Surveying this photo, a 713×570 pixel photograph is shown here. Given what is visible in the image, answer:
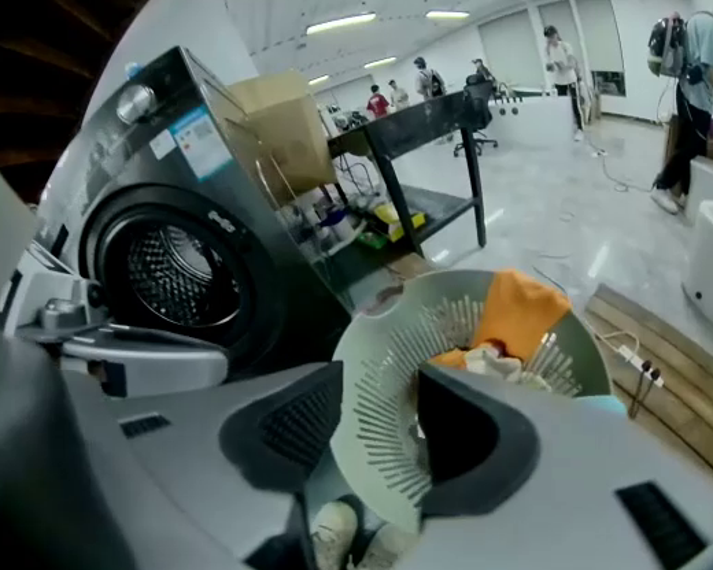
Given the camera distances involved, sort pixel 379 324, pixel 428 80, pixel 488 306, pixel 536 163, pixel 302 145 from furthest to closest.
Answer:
1. pixel 428 80
2. pixel 536 163
3. pixel 302 145
4. pixel 379 324
5. pixel 488 306

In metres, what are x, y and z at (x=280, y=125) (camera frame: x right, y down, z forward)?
(-0.337, -0.656, 0.701)

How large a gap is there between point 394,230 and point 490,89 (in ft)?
9.314

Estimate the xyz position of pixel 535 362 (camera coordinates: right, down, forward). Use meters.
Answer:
(0.270, 0.128, 0.245)

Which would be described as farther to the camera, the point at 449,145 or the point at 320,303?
the point at 449,145

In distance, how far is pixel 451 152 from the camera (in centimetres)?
248.2

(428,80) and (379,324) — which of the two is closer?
(379,324)

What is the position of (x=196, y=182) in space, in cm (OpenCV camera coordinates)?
(-26.1, -15.5, 26.8)

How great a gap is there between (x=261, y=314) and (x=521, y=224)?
4.880 ft

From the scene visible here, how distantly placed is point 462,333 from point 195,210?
55.7 cm

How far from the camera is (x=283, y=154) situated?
789 millimetres

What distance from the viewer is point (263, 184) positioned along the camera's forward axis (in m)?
0.370

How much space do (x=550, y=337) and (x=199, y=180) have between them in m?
0.566

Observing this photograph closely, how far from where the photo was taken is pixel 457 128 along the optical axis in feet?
1.979

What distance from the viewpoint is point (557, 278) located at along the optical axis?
0.734m

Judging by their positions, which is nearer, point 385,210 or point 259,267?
point 259,267

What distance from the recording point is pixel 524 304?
22.9cm

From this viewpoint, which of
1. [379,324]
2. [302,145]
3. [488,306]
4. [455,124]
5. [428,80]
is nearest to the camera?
[488,306]

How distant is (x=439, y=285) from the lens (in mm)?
335

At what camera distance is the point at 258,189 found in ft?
1.048

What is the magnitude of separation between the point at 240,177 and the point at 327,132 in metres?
0.807

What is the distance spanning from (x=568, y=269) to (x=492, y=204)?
2.645ft

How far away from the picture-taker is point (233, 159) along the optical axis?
0.276 m
